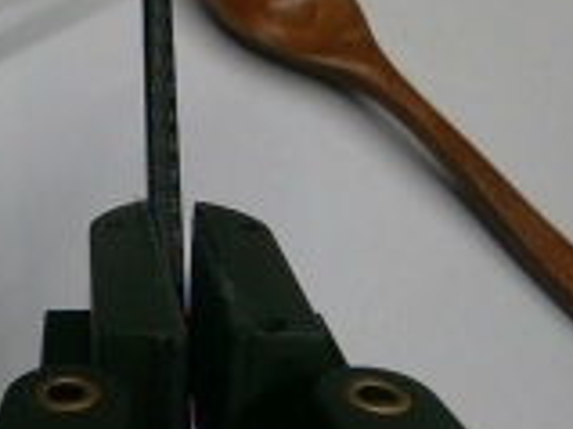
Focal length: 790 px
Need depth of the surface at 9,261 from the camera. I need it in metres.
0.170
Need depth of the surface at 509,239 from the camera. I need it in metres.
0.215
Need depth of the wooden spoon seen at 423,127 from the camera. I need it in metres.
0.219
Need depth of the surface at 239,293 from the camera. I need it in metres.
0.085
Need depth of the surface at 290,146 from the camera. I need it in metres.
0.216
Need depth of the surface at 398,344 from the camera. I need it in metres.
0.192
